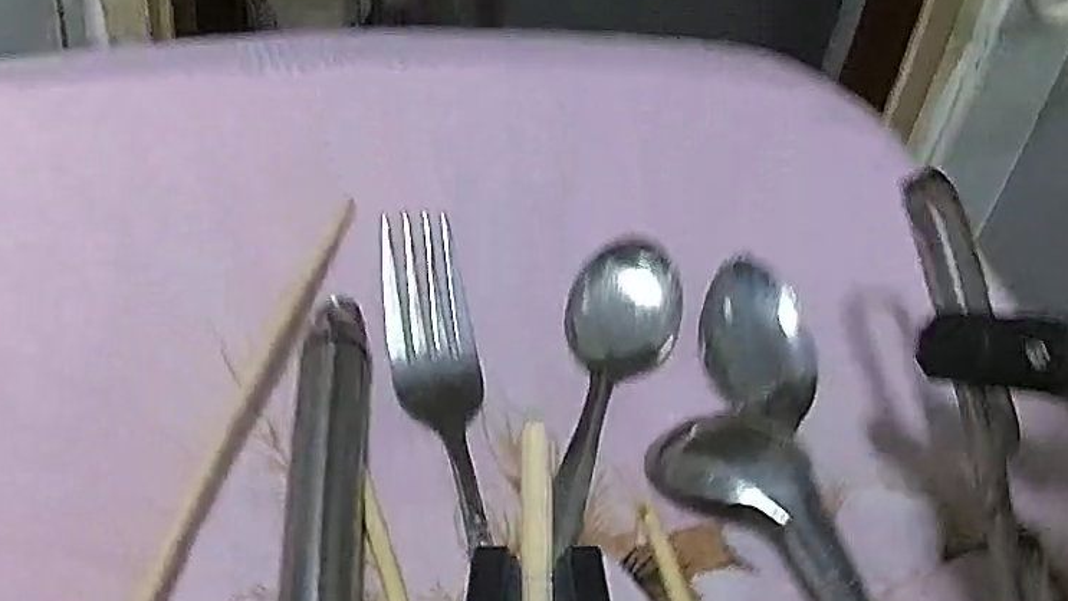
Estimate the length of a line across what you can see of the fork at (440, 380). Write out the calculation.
Physical size ≈ 2.5 cm
Endpoints: (395, 390), (482, 371)
Apparent size = √((482 - 395)² + (390 - 371)²) = 89 px
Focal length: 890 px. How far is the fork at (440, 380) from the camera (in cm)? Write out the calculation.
Depth = focal length · physical size / apparent size = 890 · 2.5 / 89 = 25.0 cm
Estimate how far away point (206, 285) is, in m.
0.251
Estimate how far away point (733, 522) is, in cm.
22.3
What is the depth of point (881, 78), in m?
0.822
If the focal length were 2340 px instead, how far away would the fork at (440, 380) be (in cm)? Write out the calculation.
Depth = focal length · physical size / apparent size = 2340 · 2.5 / 89 = 65.7 cm
